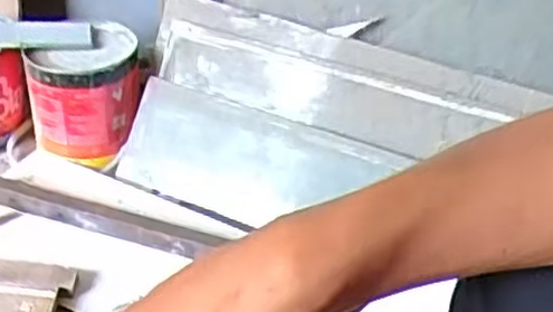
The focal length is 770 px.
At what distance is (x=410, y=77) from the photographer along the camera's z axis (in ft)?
3.091

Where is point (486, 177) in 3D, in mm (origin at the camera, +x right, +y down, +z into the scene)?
(76, 8, 287)

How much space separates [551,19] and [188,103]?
0.440 meters

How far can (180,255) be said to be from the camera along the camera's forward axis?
2.931 ft

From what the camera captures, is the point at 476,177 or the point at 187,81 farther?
the point at 187,81

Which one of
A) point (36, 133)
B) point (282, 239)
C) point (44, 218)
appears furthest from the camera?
point (36, 133)

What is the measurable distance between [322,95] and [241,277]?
0.697m

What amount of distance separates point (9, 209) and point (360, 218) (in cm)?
72.7

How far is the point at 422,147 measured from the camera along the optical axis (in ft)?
3.075

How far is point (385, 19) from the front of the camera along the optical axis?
0.971 metres

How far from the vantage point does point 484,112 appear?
36.57 inches

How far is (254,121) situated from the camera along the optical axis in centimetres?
96.2

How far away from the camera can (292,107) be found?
3.159 ft

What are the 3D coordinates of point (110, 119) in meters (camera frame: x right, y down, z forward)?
(-0.213, -0.047, 0.972)

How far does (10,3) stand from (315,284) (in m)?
0.930

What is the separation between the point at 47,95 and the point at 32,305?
28.7 cm

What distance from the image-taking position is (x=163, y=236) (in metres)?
0.875

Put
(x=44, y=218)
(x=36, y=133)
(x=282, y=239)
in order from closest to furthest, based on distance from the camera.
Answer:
(x=282, y=239)
(x=44, y=218)
(x=36, y=133)

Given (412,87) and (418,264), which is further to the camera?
(412,87)

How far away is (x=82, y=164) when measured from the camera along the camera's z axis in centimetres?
101.6

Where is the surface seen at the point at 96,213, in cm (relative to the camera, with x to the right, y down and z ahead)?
(-21.5, 6.8, 90.3)

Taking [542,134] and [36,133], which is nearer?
[542,134]
